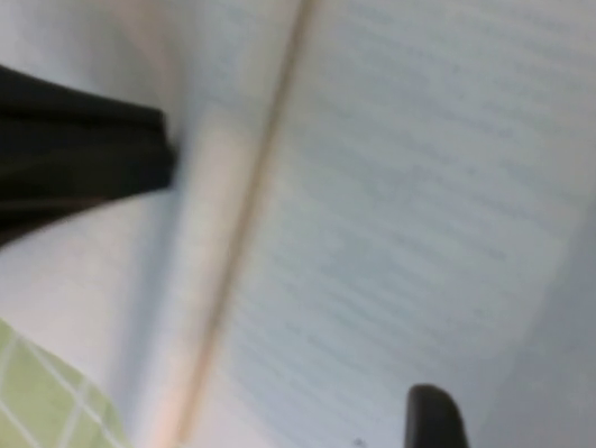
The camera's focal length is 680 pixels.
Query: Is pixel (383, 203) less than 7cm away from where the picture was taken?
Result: No.
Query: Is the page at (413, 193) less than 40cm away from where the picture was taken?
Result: Yes.
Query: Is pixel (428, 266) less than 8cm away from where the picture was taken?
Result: No.
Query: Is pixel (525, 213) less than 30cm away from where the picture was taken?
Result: Yes.
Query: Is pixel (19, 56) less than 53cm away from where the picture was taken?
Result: Yes.
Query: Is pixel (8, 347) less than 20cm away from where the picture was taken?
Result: No.
